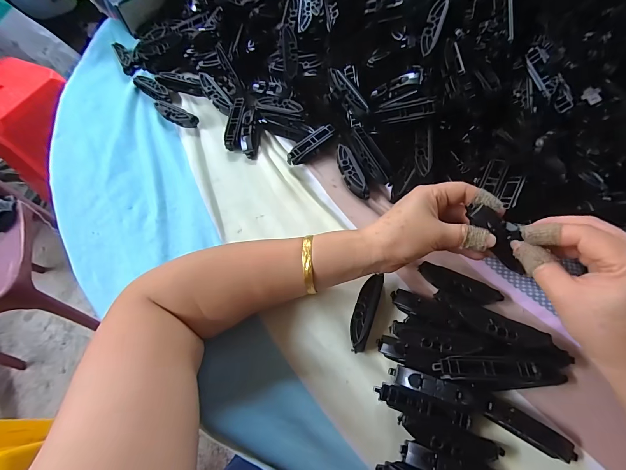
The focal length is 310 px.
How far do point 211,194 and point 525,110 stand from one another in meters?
0.357

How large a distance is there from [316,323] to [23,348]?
1532 mm

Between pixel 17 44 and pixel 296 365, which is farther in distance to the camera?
pixel 17 44

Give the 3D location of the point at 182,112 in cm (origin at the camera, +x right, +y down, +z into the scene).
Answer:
(-17.9, -16.8, 44.7)

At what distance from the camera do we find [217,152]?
0.427m

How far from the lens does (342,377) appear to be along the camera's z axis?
279mm

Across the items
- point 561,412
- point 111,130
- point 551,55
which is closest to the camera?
point 561,412

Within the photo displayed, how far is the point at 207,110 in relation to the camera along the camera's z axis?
1.544 ft

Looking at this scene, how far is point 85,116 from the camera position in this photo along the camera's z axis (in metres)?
0.487

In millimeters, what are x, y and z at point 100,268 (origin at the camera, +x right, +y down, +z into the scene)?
(-240, 39, 366)

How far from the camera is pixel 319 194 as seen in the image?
0.374 metres

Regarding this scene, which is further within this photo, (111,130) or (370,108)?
(111,130)

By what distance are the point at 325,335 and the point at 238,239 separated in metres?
0.150

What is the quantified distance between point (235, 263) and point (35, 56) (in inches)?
85.85

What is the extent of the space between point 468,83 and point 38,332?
67.53 inches

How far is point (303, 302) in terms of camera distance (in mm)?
312

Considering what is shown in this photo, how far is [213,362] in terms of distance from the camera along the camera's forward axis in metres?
0.295

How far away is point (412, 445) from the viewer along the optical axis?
24.1 centimetres

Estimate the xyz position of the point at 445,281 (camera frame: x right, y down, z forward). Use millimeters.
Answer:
(130, 46, 296)

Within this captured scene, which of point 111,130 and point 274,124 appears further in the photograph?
point 111,130

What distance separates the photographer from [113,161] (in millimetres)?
438

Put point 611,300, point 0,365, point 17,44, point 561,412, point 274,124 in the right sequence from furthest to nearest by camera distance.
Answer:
1. point 17,44
2. point 0,365
3. point 274,124
4. point 561,412
5. point 611,300

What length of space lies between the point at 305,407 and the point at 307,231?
0.178m
